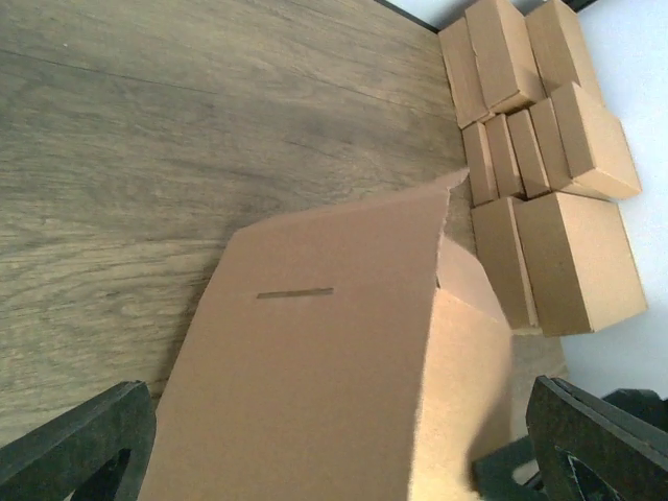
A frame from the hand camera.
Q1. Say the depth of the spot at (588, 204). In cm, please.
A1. About 59.6 cm.

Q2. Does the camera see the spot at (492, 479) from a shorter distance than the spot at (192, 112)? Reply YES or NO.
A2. YES.

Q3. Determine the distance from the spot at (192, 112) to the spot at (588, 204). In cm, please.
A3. About 55.3 cm.

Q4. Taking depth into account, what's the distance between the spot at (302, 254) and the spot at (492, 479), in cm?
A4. About 15.2 cm.

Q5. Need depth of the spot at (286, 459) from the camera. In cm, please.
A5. About 17.8 cm.

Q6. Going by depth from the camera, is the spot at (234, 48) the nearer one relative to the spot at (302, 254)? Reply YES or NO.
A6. NO.

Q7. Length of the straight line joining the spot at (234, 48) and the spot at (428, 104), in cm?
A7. About 32.4 cm.

